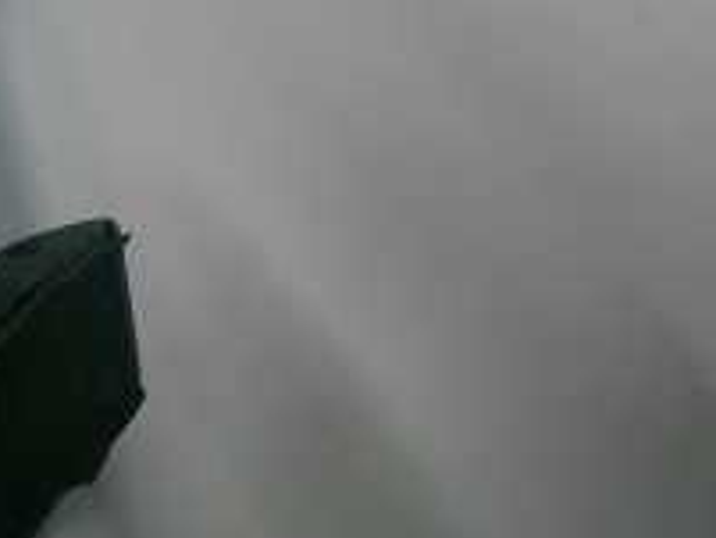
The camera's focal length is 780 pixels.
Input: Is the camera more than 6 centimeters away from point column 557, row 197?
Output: Yes
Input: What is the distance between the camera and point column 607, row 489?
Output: About 11.0 centimeters
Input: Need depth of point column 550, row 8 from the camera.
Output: About 13.4 centimeters
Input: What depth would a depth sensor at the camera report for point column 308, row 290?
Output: About 12.4 centimeters
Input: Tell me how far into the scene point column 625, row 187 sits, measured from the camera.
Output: About 12.3 centimeters
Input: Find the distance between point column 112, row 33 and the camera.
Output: About 14.1 centimeters
